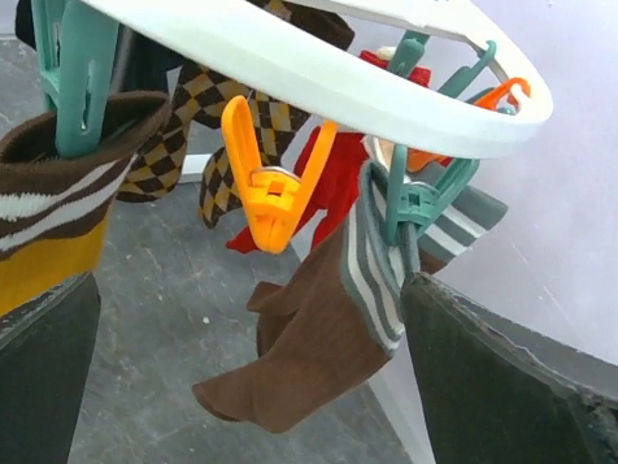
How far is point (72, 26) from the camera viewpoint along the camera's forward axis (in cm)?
13.9

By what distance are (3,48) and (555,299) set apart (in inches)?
28.05

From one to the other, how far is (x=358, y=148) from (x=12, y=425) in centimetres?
35.2

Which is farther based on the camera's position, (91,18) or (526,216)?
(526,216)

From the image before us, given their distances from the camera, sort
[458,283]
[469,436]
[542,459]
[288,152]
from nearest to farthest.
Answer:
1. [542,459]
2. [469,436]
3. [288,152]
4. [458,283]

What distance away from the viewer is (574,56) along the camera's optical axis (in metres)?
0.439

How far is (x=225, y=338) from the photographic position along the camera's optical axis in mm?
606

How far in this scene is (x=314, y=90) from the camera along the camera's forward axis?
132 mm

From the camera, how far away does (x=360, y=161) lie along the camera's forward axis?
41.8 centimetres

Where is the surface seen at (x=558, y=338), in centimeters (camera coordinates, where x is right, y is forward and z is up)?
(20.8, 49.4, -8.9)

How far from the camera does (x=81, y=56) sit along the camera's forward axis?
147 mm

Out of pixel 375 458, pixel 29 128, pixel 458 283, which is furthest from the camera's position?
pixel 375 458

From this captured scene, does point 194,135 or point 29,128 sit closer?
point 29,128

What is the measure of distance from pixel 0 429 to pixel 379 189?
19.1 centimetres

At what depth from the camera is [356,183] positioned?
1.367 ft

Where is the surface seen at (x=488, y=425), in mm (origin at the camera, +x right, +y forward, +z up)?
(31, 100, -33)

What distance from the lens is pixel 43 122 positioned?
157 millimetres

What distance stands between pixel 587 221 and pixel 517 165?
2.84 inches

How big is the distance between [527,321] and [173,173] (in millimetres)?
371

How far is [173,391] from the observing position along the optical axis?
1.803 ft

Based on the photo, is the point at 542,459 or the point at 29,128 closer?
the point at 542,459

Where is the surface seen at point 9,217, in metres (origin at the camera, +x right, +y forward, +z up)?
(-0.094, 0.168, 0.004)

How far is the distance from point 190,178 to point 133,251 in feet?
0.443
